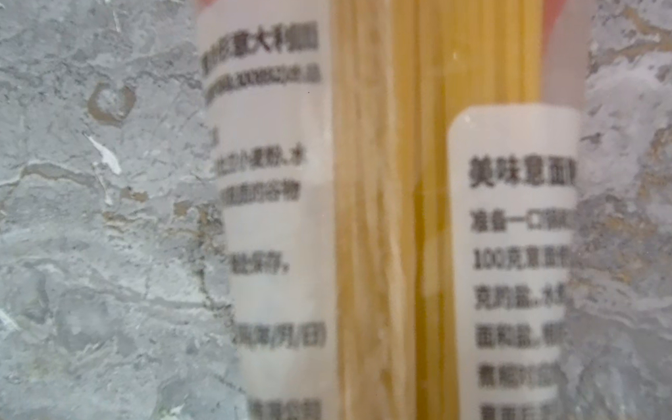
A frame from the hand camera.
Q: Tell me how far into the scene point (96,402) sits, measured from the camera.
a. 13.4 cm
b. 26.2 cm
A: a.
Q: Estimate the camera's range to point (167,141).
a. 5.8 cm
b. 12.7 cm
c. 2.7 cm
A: b.
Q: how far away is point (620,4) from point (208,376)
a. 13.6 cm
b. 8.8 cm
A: a.
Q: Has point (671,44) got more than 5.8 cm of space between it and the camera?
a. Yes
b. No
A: a.
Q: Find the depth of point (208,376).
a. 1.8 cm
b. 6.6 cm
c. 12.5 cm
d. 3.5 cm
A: c.
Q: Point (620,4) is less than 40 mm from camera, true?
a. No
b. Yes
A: a.
